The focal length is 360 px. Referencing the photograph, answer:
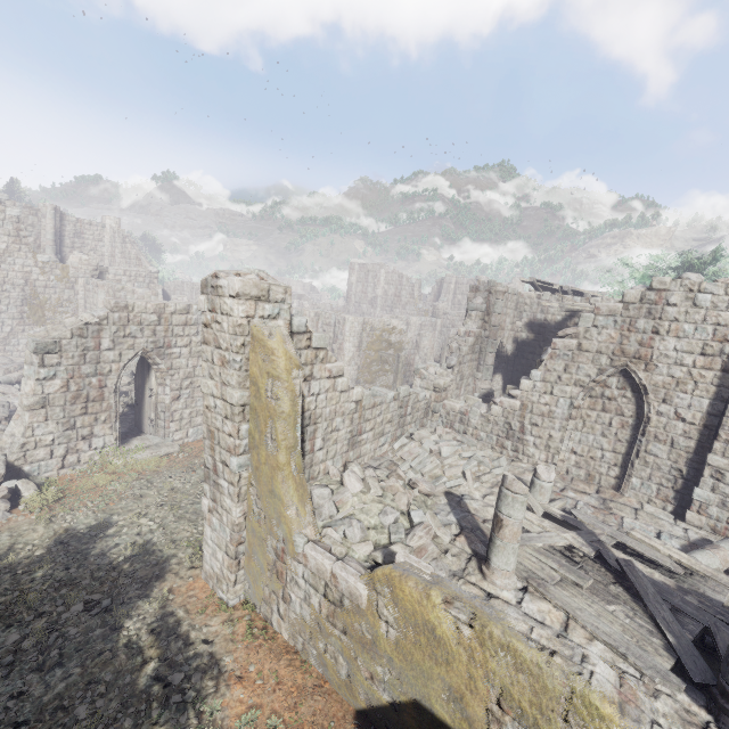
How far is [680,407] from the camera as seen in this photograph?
10906 millimetres

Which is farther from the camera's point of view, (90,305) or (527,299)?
(90,305)

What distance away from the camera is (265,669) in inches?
273

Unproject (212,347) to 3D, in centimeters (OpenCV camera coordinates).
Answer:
(-322, -35, 771)

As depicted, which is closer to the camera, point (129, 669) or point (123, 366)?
point (129, 669)

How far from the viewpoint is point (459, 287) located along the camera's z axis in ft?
166

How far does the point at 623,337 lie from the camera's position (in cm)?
1163

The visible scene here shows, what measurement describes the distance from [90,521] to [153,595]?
411cm

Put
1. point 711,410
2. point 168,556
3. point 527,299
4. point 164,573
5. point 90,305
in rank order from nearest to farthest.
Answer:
point 164,573
point 168,556
point 711,410
point 527,299
point 90,305

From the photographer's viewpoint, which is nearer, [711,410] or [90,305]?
[711,410]

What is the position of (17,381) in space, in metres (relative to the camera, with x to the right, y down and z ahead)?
(-19.52, 0.93, 20.52)

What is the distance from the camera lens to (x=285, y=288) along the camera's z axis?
7.80 metres

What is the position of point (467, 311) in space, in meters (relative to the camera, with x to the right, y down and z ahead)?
(5.31, -2.73, 18.77)

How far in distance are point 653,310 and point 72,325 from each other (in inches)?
754

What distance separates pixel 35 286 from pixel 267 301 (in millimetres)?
29492

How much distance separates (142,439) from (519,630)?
15.8 meters

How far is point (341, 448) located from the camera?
433 inches

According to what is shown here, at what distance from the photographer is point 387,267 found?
47.0 m

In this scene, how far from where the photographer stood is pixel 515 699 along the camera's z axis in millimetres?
4535

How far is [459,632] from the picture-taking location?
195 inches

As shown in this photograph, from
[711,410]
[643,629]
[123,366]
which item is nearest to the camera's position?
[643,629]

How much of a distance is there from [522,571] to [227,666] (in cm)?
624

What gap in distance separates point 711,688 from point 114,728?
9.40 m
